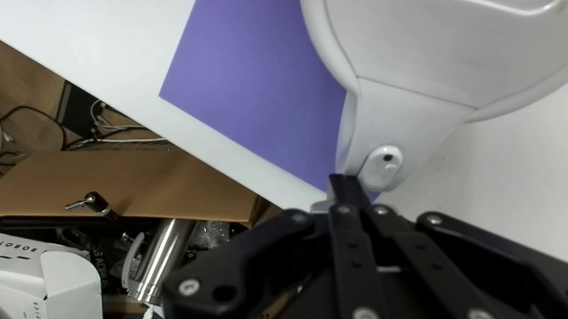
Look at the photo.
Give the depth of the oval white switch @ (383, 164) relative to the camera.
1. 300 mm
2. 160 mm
2. 160 mm
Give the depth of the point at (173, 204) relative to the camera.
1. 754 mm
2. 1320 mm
1. 754 mm
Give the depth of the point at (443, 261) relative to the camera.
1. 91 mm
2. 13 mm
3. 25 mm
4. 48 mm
1. 91 mm
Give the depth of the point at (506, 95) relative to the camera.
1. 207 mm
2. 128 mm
2. 128 mm
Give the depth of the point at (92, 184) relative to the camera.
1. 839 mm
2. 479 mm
1. 839 mm
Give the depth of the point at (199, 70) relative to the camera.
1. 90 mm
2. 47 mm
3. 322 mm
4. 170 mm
3. 322 mm
